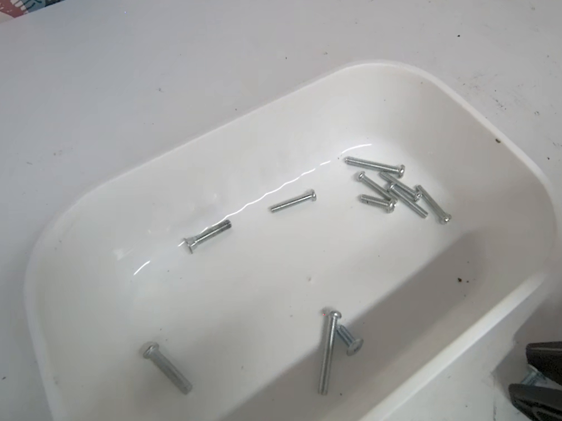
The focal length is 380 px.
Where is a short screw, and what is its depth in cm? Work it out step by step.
Pixel: (435, 207)
Endpoints: (415, 188), (447, 221)
Span in the image = sqrt((447 - 415)^2 + (221 - 188)^2) = 46 px
Actual span ≈ 3.1 cm
Depth = focal length * actual span / span in the image = 380 * 3.1 / 46 = 25.6 cm
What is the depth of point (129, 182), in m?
0.204
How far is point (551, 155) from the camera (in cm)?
29.6
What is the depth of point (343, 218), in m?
0.262
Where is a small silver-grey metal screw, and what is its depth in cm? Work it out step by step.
Pixel: (309, 196)
Endpoints: (269, 207), (315, 194)
Span in the image = sqrt((315 - 269)^2 + (207 - 194)^2) = 48 px
Actual span ≈ 3.3 cm
Depth = focal length * actual span / span in the image = 380 * 3.3 / 48 = 26.1 cm
